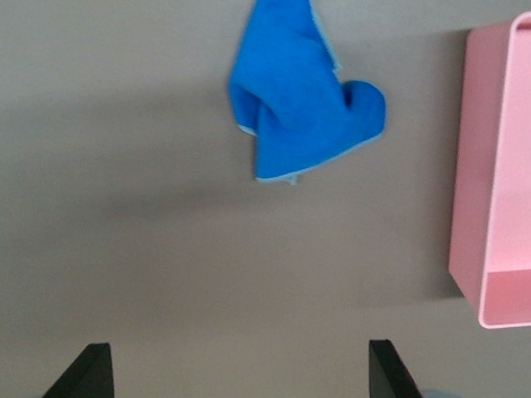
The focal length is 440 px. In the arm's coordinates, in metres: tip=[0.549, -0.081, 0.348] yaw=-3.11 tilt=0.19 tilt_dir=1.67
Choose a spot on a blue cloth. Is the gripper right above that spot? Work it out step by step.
Blue cloth: at (307, 120)
Spot straight below the gripper: (253, 146)
Gap right in the image ≈ 0.057 m
Gap up in the image ≈ 0.036 m
Image right, in the arm's axes = (cos(yaw), sin(yaw)) = (cos(-3.11), sin(-3.11)) = (-1.000, -0.032)
Image up, in the arm's axes = (-sin(yaw), cos(yaw)) = (0.032, -1.000)
Move = gap right × image right + gap up × image up = 0.057 × (-1.000, -0.032) + 0.036 × (0.032, -1.000) = (-0.056, -0.038) m
New position = tip + move = (0.549, -0.081) + (-0.056, -0.038) = (0.493, -0.119) m
Length of the move = √((-0.056)² + (-0.038)²) = 0.068 m
Lined up (within 0.02 m)? 0.068 ≥ 0.02, so no
